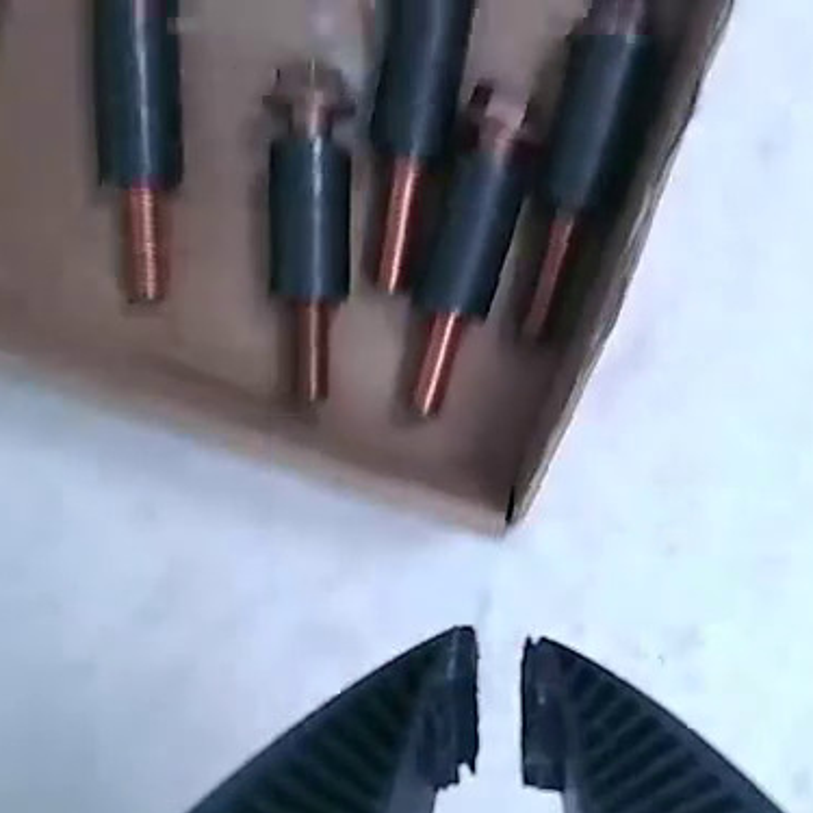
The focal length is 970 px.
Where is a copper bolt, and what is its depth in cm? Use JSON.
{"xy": [146, 237], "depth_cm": 21.6}
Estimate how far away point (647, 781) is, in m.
0.105
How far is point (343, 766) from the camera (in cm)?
10.7
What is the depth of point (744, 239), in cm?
22.2
